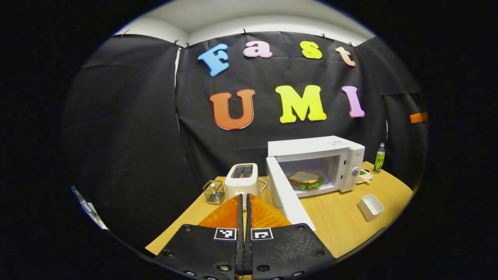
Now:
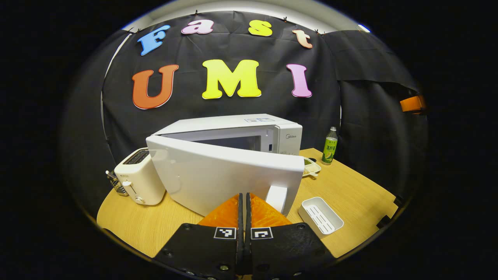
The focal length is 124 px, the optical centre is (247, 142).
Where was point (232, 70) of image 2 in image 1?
[300, 96]
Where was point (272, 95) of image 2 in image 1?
[335, 117]
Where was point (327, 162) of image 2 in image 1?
[376, 172]
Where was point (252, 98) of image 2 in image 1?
[320, 121]
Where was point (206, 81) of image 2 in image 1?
[282, 106]
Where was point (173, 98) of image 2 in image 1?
[254, 120]
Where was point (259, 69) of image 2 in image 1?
[321, 94]
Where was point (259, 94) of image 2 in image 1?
[325, 117]
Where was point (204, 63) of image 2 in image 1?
[276, 89]
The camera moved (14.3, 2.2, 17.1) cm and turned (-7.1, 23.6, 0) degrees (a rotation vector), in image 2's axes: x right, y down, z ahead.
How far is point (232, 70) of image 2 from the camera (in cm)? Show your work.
Match in image 1: (300, 96)
Lens distortion: too large to triangulate
Depth ≈ 61.8 cm
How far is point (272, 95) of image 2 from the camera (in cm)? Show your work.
Match in image 1: (335, 117)
Lens distortion: too large to triangulate
Depth ≈ 72.1 cm
